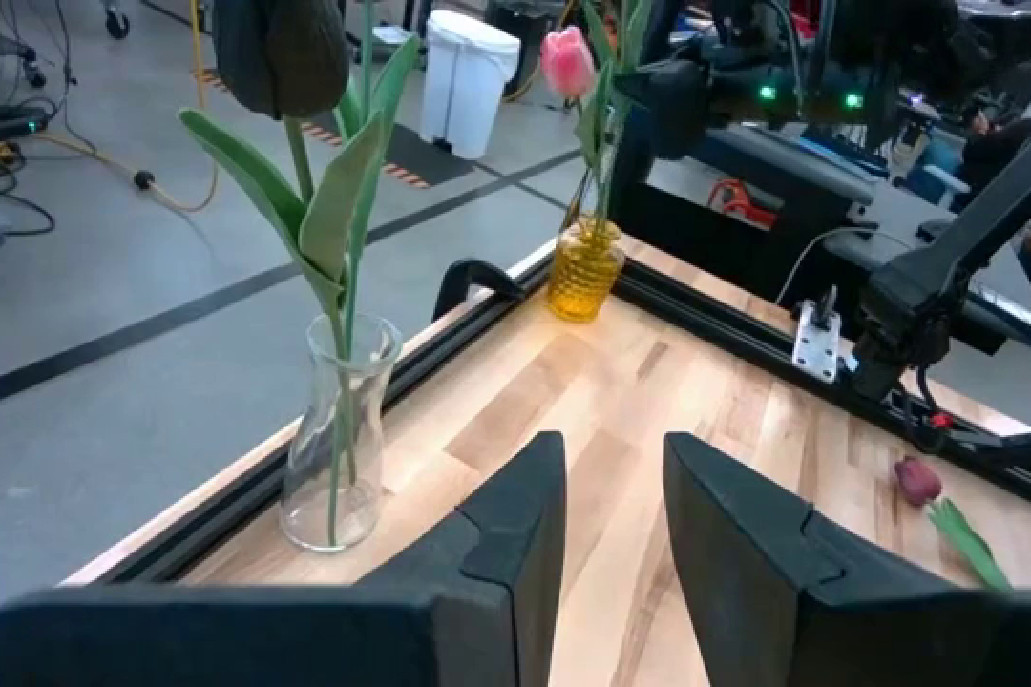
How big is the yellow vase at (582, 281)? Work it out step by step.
Real size: about 9.6 cm
Edge pixels: (573, 321), (595, 232)
Size in pixels = sqrt((595 - 573)^2 + (321 - 232)^2) = 92 px
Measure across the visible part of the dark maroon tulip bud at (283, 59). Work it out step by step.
Real size: about 3.3 cm
Edge pixels: (216, 59), (348, 59)
Size in pixels = 348 - 216 = 132 px
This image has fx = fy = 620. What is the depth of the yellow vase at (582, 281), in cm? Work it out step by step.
Depth = focal length * real size / size in pixels = 620 * 9.6 / 92 = 64.7 cm
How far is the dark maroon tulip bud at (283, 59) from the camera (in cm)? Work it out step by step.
Depth = focal length * real size / size in pixels = 620 * 3.3 / 132 = 15.5 cm
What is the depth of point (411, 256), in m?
2.337
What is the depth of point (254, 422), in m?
1.502
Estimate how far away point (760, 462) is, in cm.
55.7
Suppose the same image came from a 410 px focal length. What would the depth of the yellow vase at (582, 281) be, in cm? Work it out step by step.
Depth = focal length * real size / size in pixels = 410 * 9.6 / 92 = 42.8 cm
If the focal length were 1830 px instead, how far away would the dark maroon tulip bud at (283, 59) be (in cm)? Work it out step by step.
Depth = focal length * real size / size in pixels = 1830 * 3.3 / 132 = 45.8 cm
